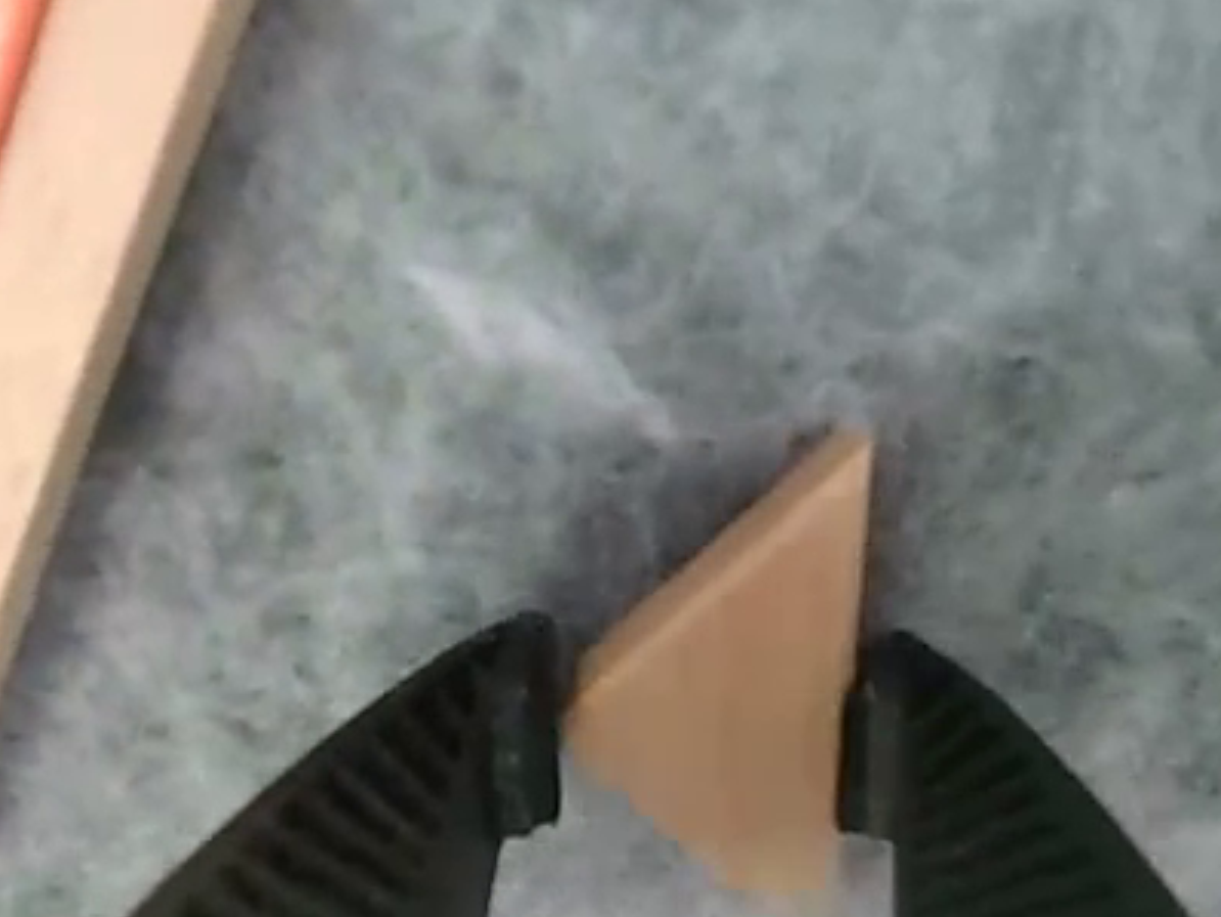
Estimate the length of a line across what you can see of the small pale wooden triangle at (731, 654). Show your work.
True size ≈ 2.1 cm
Edge pixels: (601, 642), (854, 667)
Size in pixels = sqrt((854 - 601)^2 + (667 - 642)^2) = 254 px
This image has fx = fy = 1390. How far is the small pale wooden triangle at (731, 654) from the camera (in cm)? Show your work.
Distance from the camera = focal length * true size / size in pixels = 1390 * 2.1 / 254 = 11.5 cm
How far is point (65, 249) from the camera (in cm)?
9.9
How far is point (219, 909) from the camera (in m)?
0.090
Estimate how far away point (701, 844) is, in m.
0.119
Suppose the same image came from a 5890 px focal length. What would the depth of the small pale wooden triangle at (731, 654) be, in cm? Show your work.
Distance from the camera = focal length * true size / size in pixels = 5890 * 2.1 / 254 = 48.7 cm
